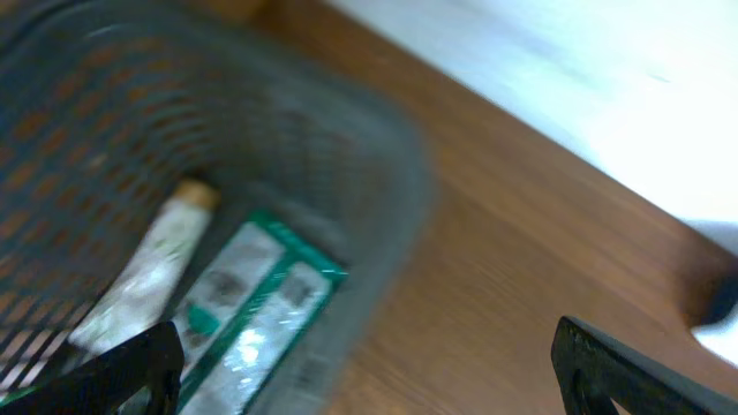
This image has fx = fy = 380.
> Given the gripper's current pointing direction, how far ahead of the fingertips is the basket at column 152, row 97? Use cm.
27.1 centimeters
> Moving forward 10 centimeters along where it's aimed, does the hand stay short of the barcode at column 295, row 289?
Yes
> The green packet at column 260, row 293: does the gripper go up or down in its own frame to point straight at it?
Down
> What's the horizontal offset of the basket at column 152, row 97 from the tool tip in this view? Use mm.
Left 195 millimeters
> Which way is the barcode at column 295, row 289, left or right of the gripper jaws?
Left
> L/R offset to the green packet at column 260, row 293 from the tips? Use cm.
Left 12.7 centimeters
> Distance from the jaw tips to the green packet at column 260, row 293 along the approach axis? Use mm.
273 millimeters
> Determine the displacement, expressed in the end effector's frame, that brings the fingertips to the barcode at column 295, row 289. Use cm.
Left 8.6 centimeters, down 20.4 centimeters, forward 27.8 centimeters
